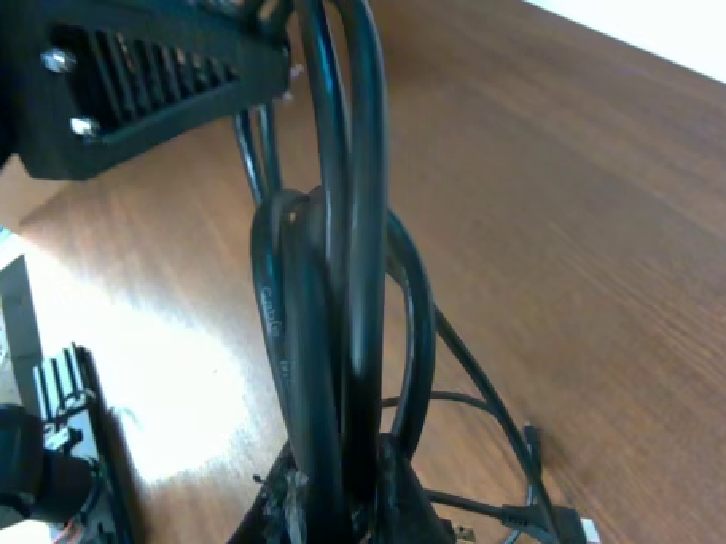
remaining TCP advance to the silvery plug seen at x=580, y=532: 0.193 m
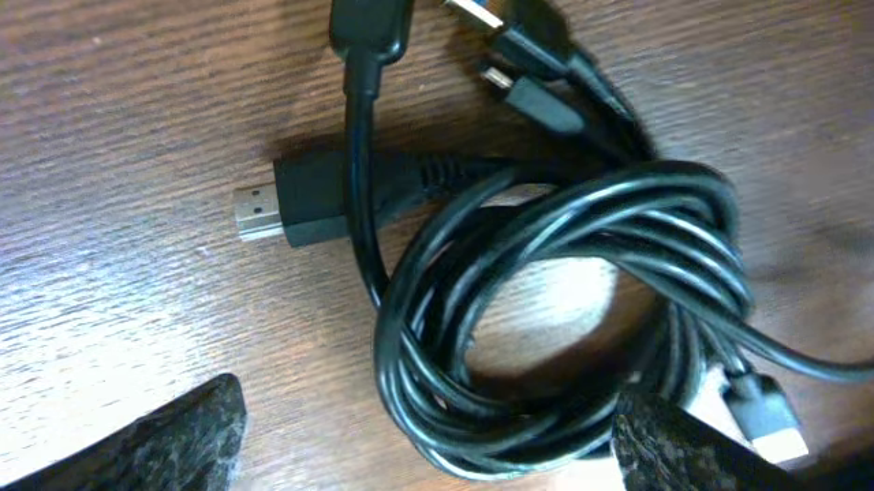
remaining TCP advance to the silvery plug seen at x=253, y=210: 0.018 m
